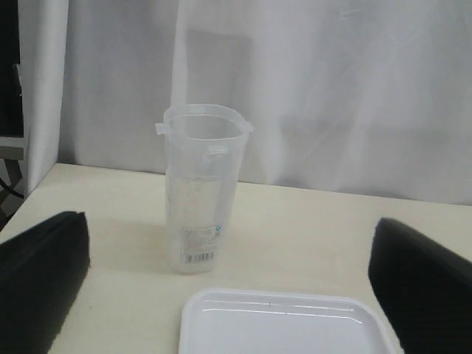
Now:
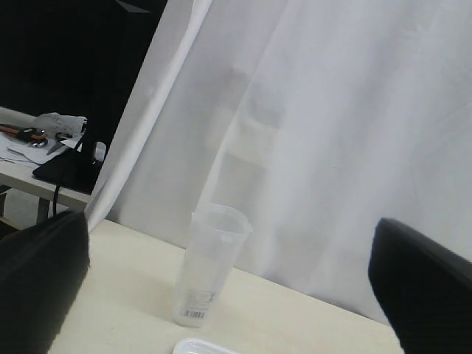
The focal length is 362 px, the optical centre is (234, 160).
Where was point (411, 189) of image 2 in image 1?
[459, 19]
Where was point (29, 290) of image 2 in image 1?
on the gripper
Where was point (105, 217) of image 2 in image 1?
[56, 161]
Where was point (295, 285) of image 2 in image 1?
[317, 184]
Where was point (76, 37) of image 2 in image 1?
out of view
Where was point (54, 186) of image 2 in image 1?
out of view
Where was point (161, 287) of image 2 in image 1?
[150, 230]
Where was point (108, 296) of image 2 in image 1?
hidden
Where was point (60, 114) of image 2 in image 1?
out of view
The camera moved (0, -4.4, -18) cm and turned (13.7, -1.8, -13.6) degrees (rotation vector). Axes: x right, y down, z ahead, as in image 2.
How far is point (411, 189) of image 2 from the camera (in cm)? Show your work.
Same point in image 1: (459, 19)
Lens distortion: small
Without the rotation = (459, 19) rotated by (-13.7, 1.8, 13.6) degrees = (481, 165)
Disparity in x = 481 − 411 = 70 px
Pixels from centre = 481 − 234 = 247 px
Depth = (focal length × move right − pixels from centre × move ahead) ÷ disparity = (362 × 0 − 247 × (-18)) ÷ 70 = (0 − (-4446)) ÷ 70 = 4446 ÷ 70 = 63.5 cm
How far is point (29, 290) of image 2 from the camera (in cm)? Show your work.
Same point in image 1: it moves with the camera, so can't triangulate
Depth by eye ≈ 8.0 cm
